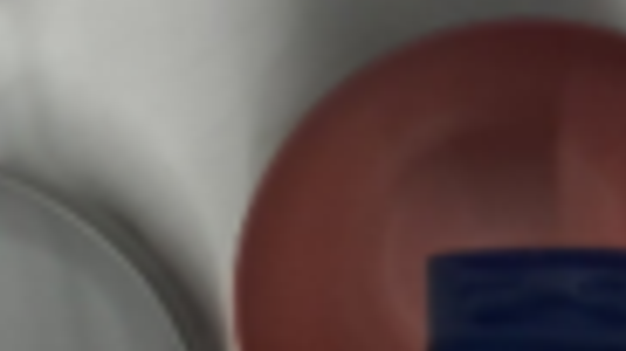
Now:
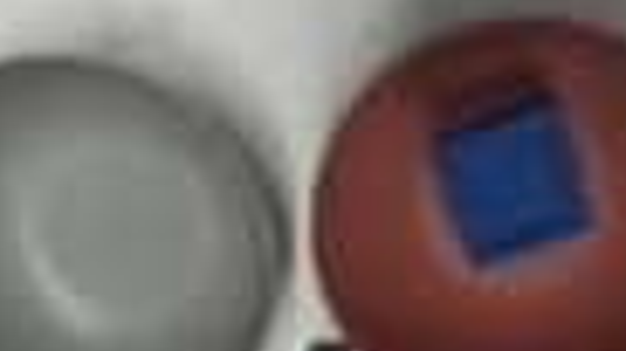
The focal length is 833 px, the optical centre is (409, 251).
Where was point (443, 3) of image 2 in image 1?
[375, 23]
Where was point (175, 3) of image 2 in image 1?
[26, 65]
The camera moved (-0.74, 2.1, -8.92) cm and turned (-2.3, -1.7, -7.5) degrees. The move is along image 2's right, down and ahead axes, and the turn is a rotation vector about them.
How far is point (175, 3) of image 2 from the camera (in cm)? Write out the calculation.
Same point in image 1: (26, 65)
Lens distortion: small
Corrected for the turn = (26, 65) rotated by (2.3, 1.7, 7.5) degrees = (81, -15)
Parallax in x = 81 - 175 = -94 px
Pixels from centre = 81 - 409 = -328 px
Depth = (focal length * move right - pixels from centre * move ahead) / parallax = (833 * (-0.74) - (-328) * (-8.92)) / (-94) = (-616.42 - 2925.76) / (-94) = -3542.18 / (-94) = 37.7 cm
